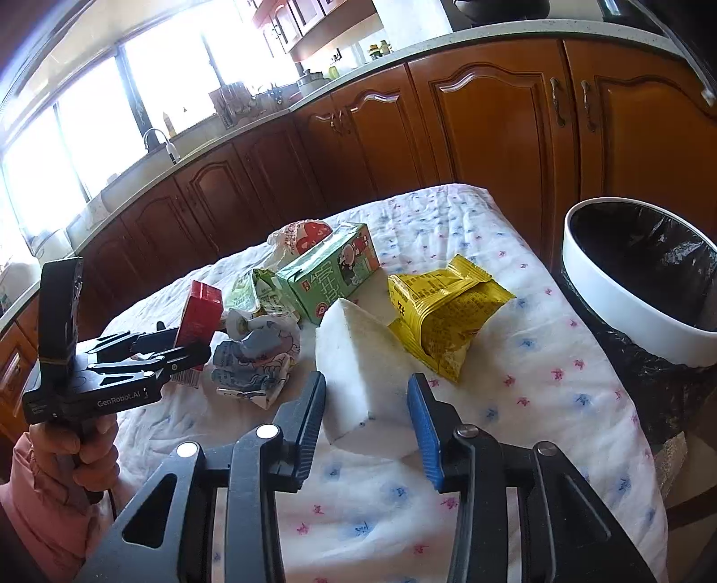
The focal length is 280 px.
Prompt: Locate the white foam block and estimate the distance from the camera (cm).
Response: (359, 363), 11.2 centimetres

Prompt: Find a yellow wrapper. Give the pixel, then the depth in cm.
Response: (442, 310), 13.5 centimetres

